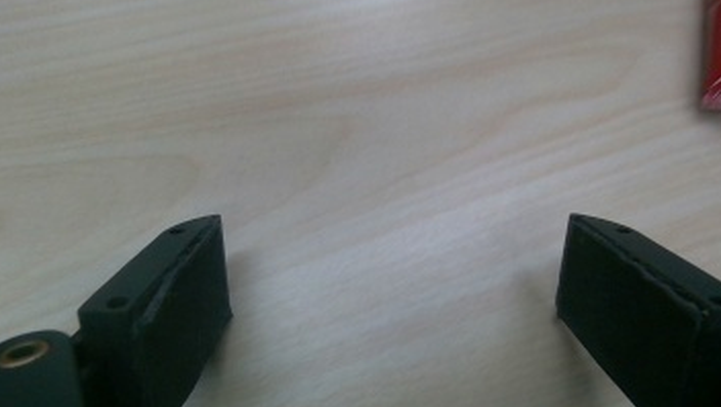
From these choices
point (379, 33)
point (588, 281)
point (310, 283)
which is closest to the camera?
point (588, 281)

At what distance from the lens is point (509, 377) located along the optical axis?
0.329ft

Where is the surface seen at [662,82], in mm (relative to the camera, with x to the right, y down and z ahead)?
(93, -37, 139)

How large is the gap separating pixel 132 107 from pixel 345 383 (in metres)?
0.10

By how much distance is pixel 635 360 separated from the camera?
0.07 meters

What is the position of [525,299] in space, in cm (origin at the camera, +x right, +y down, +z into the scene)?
(4.0, 2.3, 10.8)

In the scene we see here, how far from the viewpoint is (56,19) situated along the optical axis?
0.451 feet

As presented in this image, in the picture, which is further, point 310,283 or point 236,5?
point 236,5

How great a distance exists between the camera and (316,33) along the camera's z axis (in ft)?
0.46

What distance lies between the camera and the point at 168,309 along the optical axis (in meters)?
0.07

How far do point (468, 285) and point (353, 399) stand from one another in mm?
38

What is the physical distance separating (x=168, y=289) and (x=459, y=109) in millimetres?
95

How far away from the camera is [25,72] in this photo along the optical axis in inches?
5.05

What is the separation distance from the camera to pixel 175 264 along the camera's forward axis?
71 mm

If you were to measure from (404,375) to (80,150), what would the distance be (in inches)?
4.04

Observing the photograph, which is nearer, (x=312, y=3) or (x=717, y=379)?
(x=717, y=379)

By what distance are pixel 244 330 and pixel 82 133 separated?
7.2cm

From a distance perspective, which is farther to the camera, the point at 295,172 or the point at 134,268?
the point at 295,172

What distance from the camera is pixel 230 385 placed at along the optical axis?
9.6cm

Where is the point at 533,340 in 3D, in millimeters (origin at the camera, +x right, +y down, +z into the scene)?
(40, 32, 104)

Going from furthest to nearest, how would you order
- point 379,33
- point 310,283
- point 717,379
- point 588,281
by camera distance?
point 379,33 → point 310,283 → point 588,281 → point 717,379

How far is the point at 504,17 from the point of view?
0.15 meters

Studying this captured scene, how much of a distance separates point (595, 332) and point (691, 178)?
0.07m
